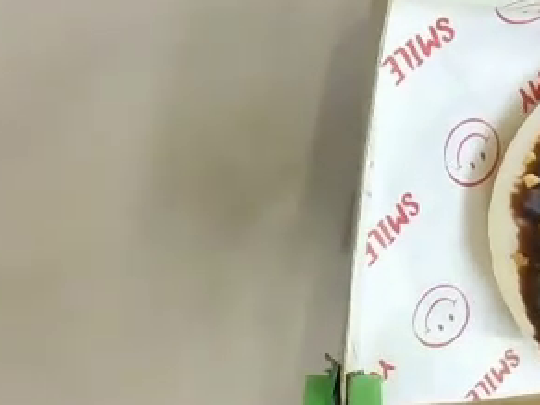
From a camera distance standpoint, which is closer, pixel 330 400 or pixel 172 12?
pixel 330 400

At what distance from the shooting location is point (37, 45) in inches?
14.11

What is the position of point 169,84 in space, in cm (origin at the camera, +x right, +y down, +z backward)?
(-5.9, -6.9, -38.2)

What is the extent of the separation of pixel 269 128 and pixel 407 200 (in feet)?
0.832

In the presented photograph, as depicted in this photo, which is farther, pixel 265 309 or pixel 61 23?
pixel 265 309

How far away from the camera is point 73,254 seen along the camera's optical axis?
38.2 cm

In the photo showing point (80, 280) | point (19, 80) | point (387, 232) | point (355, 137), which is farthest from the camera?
point (355, 137)

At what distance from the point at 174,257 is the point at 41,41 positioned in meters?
0.150

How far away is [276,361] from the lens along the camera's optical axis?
426mm

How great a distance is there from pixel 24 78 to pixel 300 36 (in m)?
0.164

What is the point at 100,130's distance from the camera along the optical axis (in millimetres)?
376

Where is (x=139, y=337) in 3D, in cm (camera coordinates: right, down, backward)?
(-8.1, 8.2, -40.0)

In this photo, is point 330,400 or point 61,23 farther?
point 61,23

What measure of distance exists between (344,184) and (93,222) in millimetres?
156

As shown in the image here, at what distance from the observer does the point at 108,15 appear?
0.366 meters

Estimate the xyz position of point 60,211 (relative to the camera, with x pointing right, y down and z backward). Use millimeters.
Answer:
(-122, 5, -377)

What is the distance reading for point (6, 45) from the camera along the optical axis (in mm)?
354

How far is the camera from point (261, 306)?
0.417 m

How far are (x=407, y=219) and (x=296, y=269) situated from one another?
26.8 centimetres

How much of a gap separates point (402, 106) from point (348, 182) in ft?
0.892

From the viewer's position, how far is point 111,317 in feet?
1.291

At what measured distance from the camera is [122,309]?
1.295 feet

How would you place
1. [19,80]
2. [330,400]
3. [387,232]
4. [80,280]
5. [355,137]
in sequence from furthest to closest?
[355,137] > [80,280] > [19,80] > [387,232] > [330,400]
